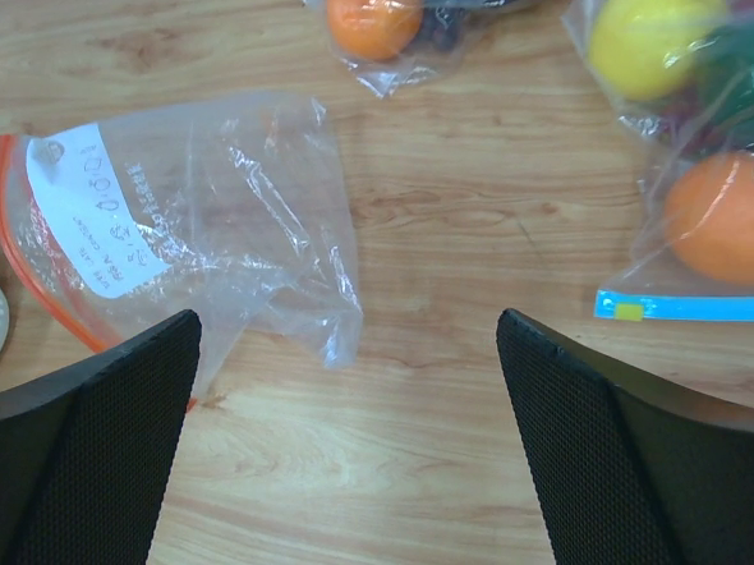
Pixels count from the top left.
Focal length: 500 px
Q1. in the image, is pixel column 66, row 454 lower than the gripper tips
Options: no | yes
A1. yes

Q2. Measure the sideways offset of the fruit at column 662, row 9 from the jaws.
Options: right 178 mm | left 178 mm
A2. right 178 mm

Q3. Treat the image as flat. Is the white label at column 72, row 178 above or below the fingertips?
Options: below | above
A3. above

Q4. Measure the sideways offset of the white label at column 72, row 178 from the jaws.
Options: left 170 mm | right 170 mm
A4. left 170 mm

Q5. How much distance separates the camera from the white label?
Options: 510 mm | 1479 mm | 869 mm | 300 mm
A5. 300 mm

